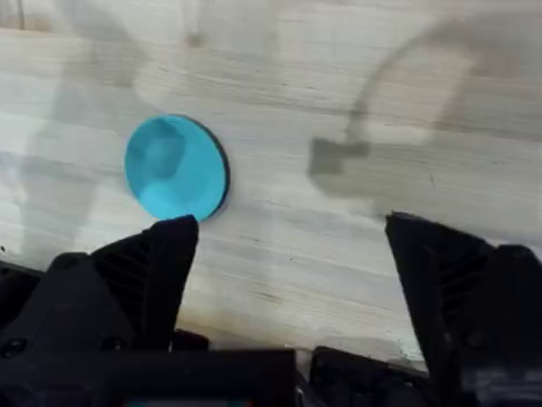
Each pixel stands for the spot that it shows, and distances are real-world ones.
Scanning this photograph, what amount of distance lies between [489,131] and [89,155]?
40.1 centimetres

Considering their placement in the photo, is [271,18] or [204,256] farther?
[204,256]

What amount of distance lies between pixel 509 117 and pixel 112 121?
378 millimetres

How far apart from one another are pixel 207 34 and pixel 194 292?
0.898ft

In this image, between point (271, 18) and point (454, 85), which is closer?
point (454, 85)

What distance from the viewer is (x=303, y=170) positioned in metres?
0.391

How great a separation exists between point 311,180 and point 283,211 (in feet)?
0.143

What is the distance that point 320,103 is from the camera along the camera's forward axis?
14.50 inches

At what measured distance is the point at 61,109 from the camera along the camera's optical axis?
1.500 feet

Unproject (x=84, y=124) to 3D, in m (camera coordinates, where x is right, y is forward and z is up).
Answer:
(-0.201, 0.454, 0.085)

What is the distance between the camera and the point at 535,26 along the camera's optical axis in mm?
301

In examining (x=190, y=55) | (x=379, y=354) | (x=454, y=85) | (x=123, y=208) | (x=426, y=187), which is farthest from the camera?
(x=123, y=208)

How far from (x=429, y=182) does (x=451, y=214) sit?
0.113 feet

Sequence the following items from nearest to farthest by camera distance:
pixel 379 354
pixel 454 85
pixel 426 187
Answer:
pixel 454 85 → pixel 426 187 → pixel 379 354

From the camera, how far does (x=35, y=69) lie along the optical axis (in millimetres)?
452

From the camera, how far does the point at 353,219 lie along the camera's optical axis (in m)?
0.390

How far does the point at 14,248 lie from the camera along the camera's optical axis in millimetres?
541

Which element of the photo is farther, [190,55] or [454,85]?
[190,55]

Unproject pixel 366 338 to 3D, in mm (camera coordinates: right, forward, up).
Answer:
(98, 422, -139)

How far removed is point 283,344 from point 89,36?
379mm

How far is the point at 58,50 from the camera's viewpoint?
1.432 feet

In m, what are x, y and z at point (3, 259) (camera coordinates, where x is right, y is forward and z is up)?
(-0.346, 0.553, -0.073)

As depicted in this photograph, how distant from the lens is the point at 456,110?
1.098ft
